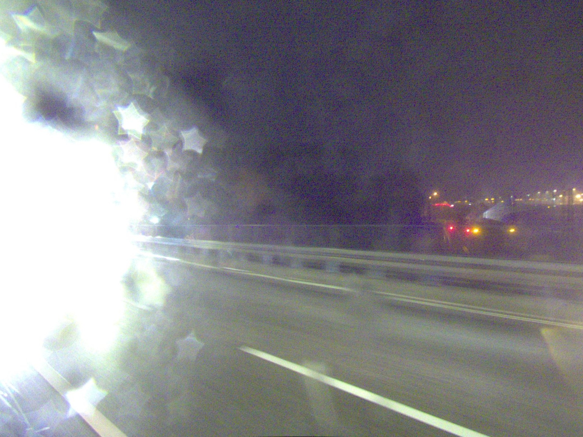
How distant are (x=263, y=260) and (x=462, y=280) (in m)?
6.39

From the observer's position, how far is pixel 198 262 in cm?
1294

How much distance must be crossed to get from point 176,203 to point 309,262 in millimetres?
24115

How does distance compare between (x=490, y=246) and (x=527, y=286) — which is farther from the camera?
(x=490, y=246)

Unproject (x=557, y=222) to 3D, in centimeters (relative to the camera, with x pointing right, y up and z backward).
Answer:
(596, -8, -799)

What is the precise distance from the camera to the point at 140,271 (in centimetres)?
1117

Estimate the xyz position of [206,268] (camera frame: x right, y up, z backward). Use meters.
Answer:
(-2.72, -1.54, -11.71)

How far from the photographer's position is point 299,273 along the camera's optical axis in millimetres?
9638

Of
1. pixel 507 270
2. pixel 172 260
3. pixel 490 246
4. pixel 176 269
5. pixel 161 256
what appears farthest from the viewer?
pixel 161 256

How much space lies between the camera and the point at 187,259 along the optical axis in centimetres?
1382

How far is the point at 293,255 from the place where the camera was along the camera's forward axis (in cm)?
980

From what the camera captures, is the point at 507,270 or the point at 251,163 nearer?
the point at 507,270

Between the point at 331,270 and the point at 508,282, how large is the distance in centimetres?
393

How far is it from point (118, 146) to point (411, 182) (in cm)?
5474

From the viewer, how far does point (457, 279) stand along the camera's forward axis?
7.44 meters

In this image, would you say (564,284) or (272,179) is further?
(272,179)

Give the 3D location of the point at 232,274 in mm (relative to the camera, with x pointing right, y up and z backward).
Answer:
(-1664, -1521, -10316)

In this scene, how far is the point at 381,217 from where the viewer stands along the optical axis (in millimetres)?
46950

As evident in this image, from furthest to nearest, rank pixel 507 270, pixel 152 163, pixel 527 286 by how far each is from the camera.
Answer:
1. pixel 152 163
2. pixel 527 286
3. pixel 507 270

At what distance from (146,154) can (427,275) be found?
1935 inches

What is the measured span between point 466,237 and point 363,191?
5880 cm

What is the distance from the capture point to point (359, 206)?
7174cm

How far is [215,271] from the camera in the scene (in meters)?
11.1
